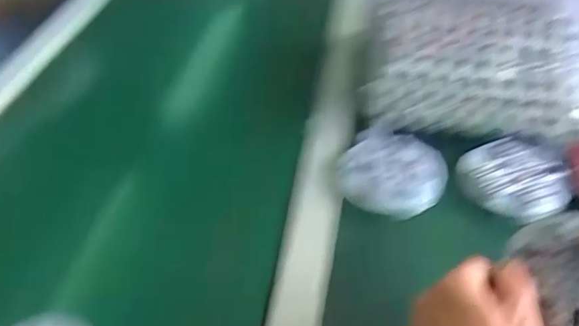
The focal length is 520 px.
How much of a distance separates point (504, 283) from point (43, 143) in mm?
715

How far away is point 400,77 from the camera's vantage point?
1.938 feet

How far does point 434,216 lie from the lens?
529 mm

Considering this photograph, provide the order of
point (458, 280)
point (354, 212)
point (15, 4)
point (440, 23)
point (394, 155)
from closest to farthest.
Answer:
point (458, 280)
point (354, 212)
point (394, 155)
point (440, 23)
point (15, 4)

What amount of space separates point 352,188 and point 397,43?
0.20m

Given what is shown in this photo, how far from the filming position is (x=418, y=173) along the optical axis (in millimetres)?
547

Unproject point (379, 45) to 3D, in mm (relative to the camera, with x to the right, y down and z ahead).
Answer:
(113, -147, 644)

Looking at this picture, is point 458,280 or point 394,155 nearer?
point 458,280

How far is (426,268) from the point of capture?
0.52 metres

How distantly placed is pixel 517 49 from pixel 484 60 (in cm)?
5.7

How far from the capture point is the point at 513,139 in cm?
58.6

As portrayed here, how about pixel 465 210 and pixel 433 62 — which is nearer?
pixel 465 210

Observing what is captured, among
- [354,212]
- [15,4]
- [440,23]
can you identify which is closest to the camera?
[354,212]

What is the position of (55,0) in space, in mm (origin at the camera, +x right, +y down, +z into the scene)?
(-460, -320, 1024)

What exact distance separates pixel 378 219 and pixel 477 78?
203 millimetres

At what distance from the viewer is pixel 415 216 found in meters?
0.53

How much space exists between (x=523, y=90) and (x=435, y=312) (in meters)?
0.34

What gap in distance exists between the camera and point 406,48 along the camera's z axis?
60.9 centimetres

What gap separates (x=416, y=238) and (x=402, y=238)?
0.01 m

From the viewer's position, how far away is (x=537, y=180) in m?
0.54

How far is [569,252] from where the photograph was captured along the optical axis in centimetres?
38.5

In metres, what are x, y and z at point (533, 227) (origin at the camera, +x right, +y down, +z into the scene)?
(0.193, 0.051, 0.405)

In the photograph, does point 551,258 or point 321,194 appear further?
point 321,194
